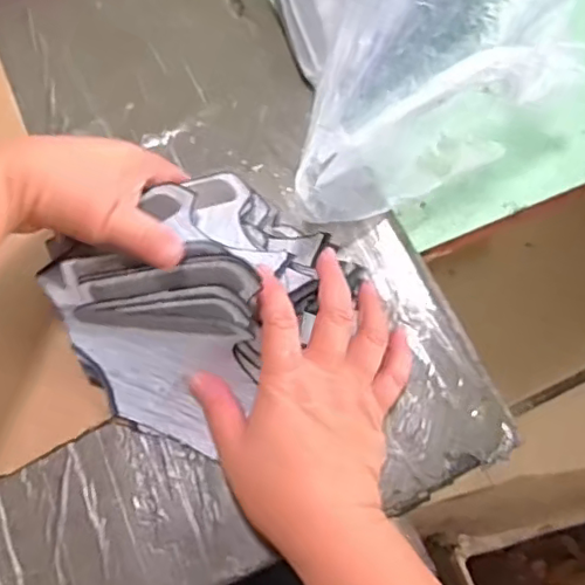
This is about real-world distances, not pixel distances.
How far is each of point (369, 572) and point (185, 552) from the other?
0.109 m

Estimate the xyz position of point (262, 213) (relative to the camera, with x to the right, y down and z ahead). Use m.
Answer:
(-0.021, -0.054, 0.437)

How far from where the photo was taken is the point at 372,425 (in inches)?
15.35

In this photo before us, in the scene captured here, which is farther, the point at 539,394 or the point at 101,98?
the point at 539,394

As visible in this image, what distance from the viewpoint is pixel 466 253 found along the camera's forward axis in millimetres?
1303

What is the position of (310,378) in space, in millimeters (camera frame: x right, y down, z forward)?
(9, 45, 375)

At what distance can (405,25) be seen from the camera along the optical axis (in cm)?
41.7

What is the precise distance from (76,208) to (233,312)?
0.342 ft

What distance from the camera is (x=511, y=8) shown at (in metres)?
0.397

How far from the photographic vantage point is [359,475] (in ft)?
1.227

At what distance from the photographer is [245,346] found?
39.4 centimetres

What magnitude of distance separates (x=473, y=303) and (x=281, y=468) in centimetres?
98.9

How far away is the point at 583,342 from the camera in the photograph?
3.999ft

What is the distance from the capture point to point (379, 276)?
1.454 feet

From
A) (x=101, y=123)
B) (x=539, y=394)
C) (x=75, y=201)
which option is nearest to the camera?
(x=75, y=201)

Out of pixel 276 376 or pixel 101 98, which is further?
pixel 101 98

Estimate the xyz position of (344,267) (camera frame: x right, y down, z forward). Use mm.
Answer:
(32, -18, 429)

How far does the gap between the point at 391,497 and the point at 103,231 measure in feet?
0.741

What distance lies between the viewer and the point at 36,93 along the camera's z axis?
1.604 feet

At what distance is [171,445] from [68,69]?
299 mm

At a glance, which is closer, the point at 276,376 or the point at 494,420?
the point at 276,376

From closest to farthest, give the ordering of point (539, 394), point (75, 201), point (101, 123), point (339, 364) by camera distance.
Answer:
point (75, 201), point (339, 364), point (101, 123), point (539, 394)

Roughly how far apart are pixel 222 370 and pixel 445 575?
10.99 inches
